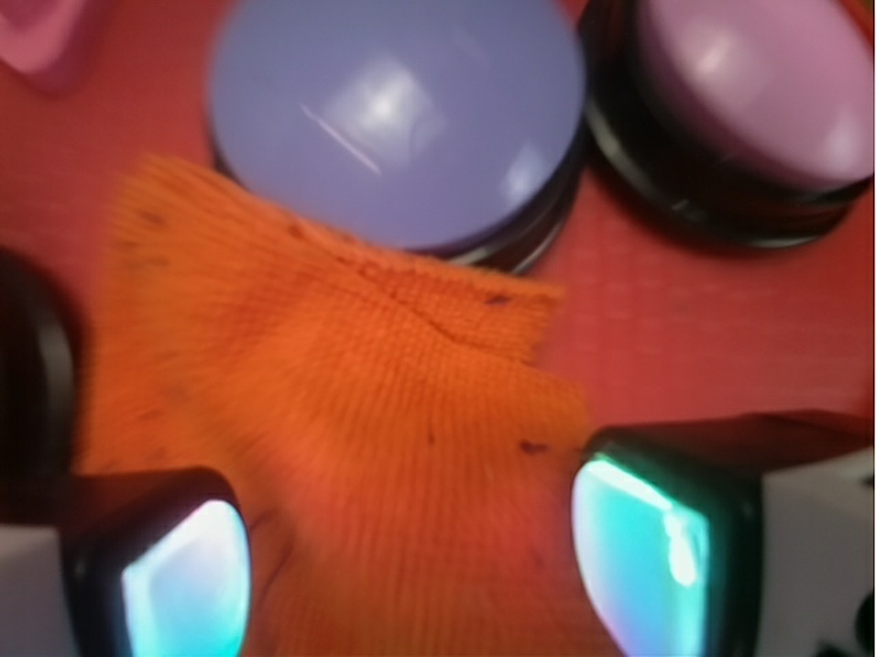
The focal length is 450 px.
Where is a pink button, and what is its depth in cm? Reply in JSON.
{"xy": [760, 82], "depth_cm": 8.2}
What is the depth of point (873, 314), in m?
0.113
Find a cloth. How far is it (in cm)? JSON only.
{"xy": [371, 453], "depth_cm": 7.2}
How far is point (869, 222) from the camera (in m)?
0.116
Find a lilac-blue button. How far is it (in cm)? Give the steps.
Pixel: (398, 115)
Endpoints: (211, 136), (578, 136)
Size in the image = 578 - 211 = 367 px
Physical size ≈ 7.0 cm
Depth = focal length * physical size / size in the image = 450 * 7.0 / 367 = 8.6 cm
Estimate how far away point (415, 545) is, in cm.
7.0
